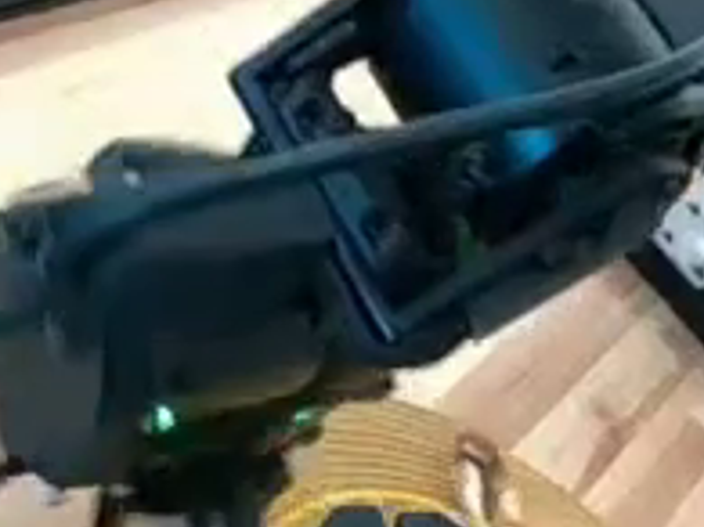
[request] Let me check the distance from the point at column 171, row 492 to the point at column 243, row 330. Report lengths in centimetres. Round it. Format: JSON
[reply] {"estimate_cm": 11}
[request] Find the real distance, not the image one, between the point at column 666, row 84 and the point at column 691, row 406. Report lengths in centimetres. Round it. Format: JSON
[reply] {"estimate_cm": 49}
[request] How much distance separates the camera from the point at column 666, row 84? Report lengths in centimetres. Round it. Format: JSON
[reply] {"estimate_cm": 26}
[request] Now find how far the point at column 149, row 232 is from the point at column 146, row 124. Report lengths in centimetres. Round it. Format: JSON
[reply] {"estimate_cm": 35}
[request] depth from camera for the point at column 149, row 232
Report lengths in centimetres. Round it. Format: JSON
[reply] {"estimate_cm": 25}
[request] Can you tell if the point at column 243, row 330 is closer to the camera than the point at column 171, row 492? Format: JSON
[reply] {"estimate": true}
